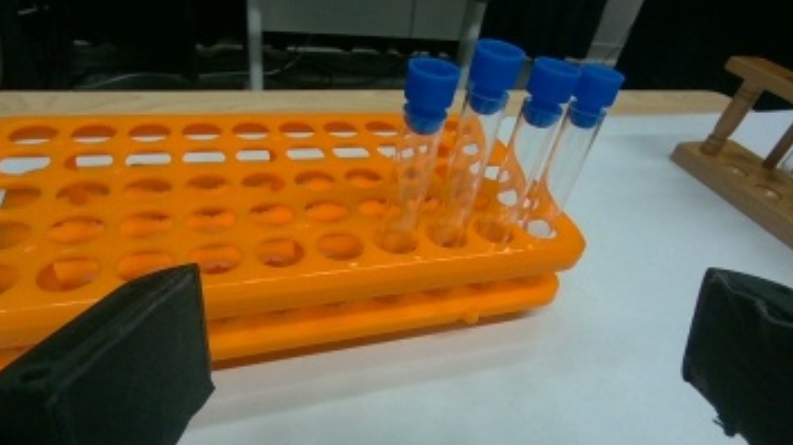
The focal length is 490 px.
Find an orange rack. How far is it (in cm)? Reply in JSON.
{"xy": [90, 201], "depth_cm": 19.3}
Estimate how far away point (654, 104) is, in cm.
55.7
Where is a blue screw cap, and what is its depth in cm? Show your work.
Pixel: (553, 79)
Endpoints: (526, 85), (566, 99)
Size in pixels = √((566 − 526)² + (99 − 85)²) = 42 px
Actual size ≈ 1.4 cm
Depth = focal length × actual size / size in pixels = 490 × 1.4 / 42 = 16.3 cm
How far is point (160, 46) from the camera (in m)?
1.455
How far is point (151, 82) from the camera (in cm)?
165.2
